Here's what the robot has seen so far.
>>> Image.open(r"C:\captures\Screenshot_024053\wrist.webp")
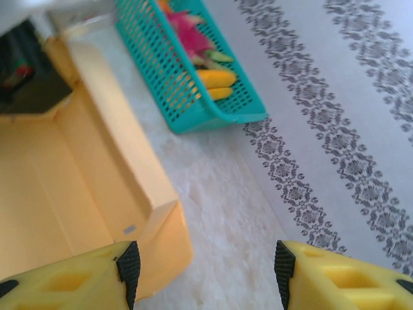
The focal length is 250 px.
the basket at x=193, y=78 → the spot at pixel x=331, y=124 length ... 31.9 cm
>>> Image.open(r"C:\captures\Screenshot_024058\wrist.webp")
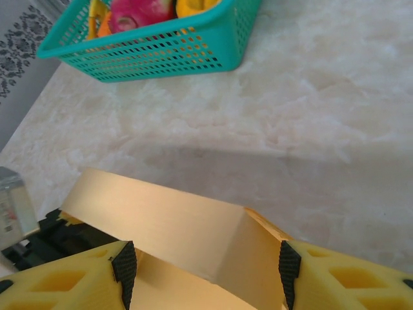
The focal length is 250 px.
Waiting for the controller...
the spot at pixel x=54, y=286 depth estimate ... 7.0 cm
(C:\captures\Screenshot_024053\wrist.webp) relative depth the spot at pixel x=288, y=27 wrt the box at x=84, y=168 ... 28.0 cm
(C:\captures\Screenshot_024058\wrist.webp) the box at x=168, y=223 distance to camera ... 13.6 cm
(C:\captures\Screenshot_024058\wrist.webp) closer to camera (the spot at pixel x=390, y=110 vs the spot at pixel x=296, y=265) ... the spot at pixel x=296, y=265
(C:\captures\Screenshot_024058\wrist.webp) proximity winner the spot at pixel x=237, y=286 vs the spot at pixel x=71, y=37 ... the spot at pixel x=237, y=286
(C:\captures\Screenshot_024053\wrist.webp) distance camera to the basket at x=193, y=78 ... 35.3 cm
